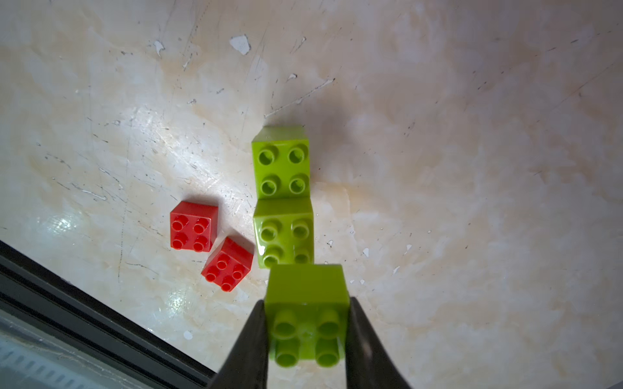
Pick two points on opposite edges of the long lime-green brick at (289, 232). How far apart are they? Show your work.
Actual size ≈ 3.1 cm
Endpoints: (255, 234), (313, 231)
Apparent size = √((313 - 255)² + (234 - 231)²) = 58 px
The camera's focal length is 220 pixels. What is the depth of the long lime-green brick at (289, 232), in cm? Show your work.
Distance from the camera = focal length · actual size / apparent size = 220 · 3.1 / 58 = 11.8 cm
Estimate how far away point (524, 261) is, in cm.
23.8
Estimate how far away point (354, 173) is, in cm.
18.9
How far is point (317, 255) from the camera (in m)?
0.216
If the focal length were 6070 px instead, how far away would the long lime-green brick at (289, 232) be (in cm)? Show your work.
Distance from the camera = focal length · actual size / apparent size = 6070 · 3.1 / 58 = 324.4 cm
